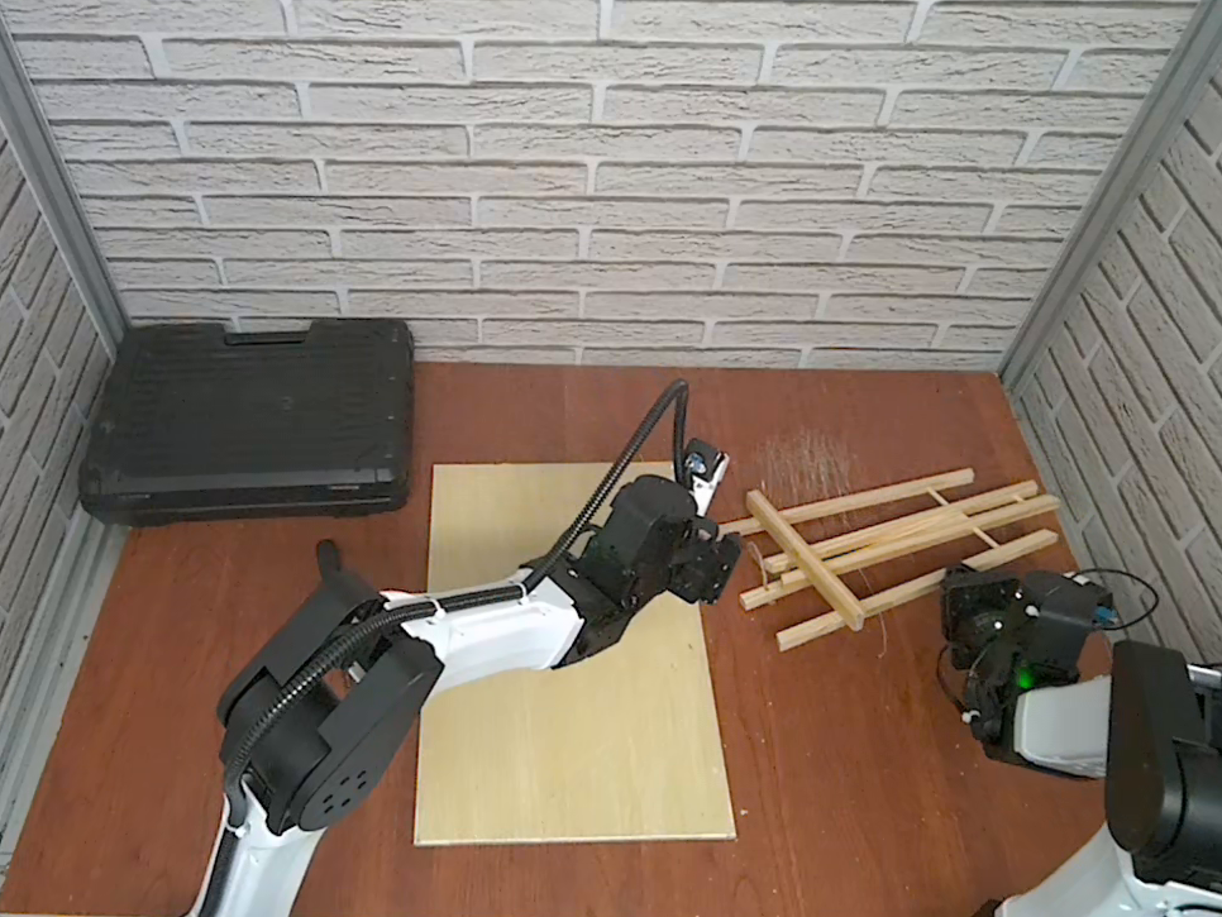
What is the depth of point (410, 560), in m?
1.035
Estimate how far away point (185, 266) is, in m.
1.142
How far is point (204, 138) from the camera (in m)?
1.008
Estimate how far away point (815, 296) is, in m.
1.184
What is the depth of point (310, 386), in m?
1.148
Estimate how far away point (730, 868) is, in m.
0.842
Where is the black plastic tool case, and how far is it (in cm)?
(200, 425), 107.3 cm
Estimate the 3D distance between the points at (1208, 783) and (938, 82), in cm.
74.2
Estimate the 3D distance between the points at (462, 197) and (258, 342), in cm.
32.4
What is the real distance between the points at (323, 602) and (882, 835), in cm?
61.2
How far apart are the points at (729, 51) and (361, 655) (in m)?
0.722
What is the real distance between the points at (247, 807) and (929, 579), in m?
0.716
